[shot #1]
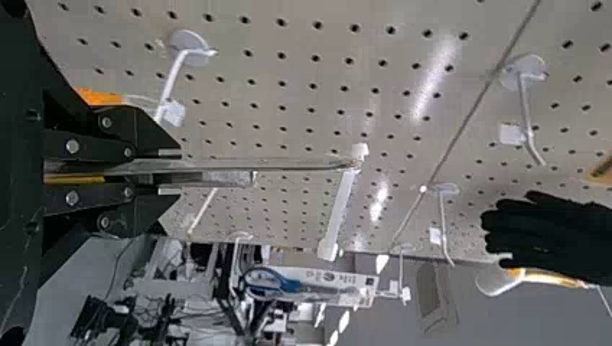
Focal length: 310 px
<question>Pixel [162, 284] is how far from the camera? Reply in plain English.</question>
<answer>It's roughly 2.20 meters from the lens.</answer>
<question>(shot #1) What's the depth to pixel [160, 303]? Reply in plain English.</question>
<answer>It's roughly 2.14 meters from the lens.</answer>
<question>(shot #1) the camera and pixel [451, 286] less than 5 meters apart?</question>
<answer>Yes.</answer>
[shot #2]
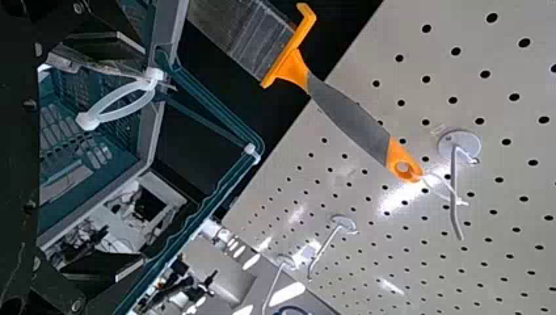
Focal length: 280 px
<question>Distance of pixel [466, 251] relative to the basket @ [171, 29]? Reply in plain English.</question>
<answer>I'd say 0.38 meters.</answer>
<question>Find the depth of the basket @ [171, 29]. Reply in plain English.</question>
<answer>Estimated at 0.23 meters.</answer>
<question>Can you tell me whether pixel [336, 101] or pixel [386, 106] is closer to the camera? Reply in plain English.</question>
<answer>Pixel [336, 101] is nearer.</answer>
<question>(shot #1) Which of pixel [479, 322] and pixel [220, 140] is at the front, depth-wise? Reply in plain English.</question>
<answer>That would be pixel [220, 140].</answer>
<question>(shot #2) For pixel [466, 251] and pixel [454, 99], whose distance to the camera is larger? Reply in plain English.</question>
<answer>Pixel [466, 251], I'd say.</answer>
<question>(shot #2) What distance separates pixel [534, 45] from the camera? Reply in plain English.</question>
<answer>Approximately 0.20 meters.</answer>
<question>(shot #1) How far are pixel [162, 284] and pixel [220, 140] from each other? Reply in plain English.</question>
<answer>Somewhere around 2.23 meters.</answer>
